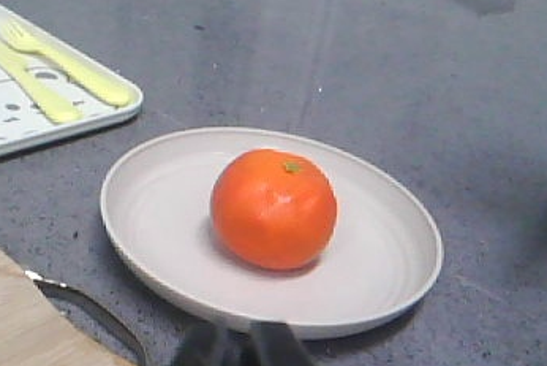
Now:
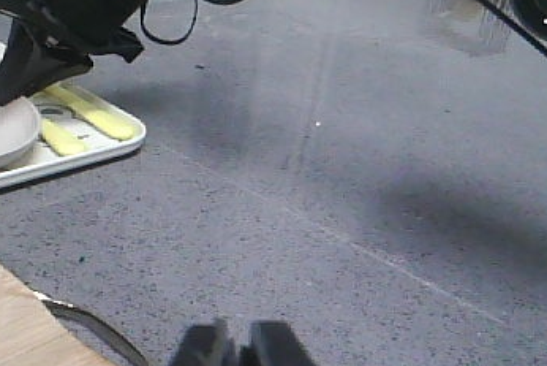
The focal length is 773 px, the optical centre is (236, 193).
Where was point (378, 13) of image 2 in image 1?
out of view
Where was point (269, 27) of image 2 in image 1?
out of view
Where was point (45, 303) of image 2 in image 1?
[36, 283]
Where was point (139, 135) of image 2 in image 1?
[136, 101]
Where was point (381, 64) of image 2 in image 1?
[386, 24]
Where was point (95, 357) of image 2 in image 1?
[88, 340]
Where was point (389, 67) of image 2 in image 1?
[394, 28]
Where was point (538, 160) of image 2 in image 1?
[545, 129]
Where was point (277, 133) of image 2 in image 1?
[278, 100]
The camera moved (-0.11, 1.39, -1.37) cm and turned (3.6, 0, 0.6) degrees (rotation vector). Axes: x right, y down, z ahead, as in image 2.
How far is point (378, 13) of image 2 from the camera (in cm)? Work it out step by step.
In image 1: out of view, so can't triangulate
Estimated depth ~ 111.7 cm
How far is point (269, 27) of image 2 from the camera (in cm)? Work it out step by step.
In image 1: out of view, so can't triangulate
Estimated depth ~ 97.2 cm
